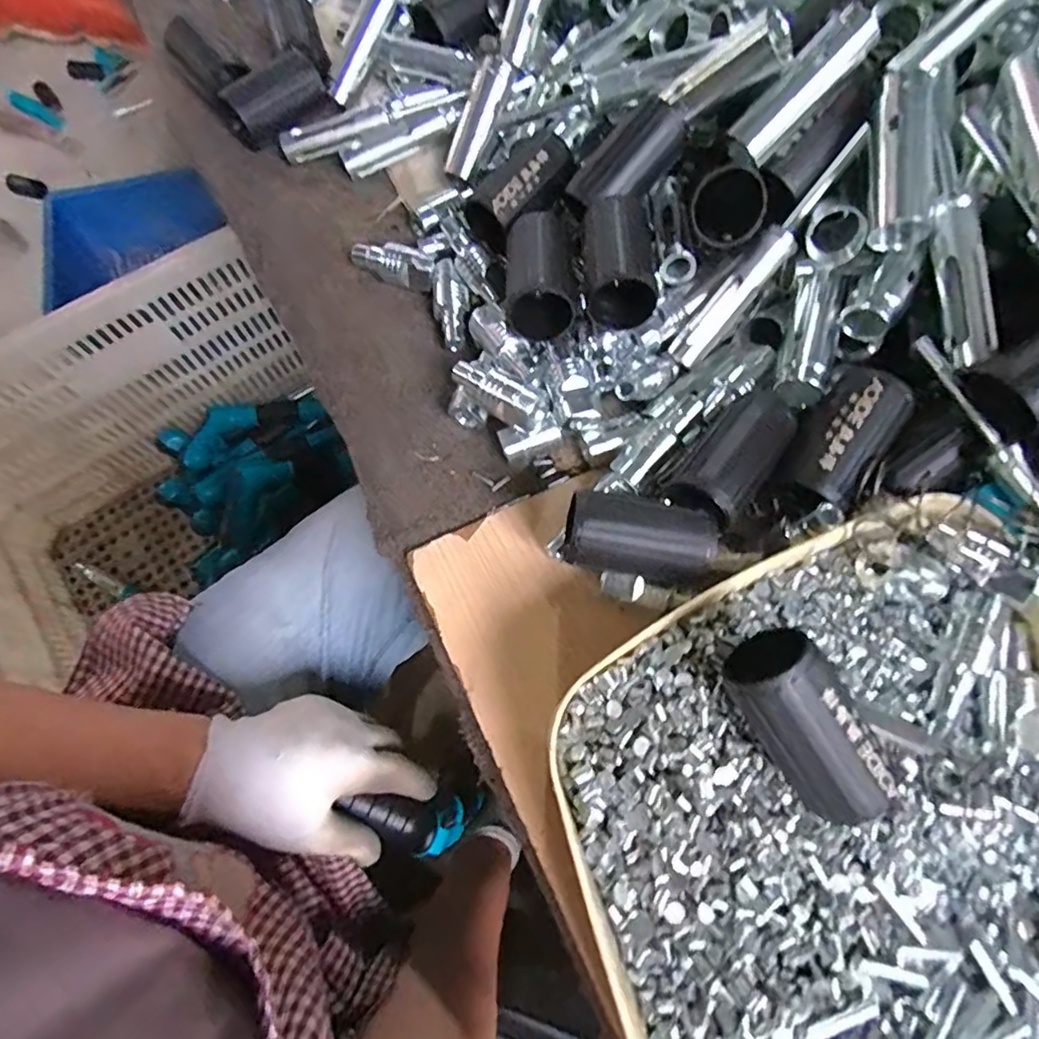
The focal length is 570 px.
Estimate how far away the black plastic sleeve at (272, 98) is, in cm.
36.6
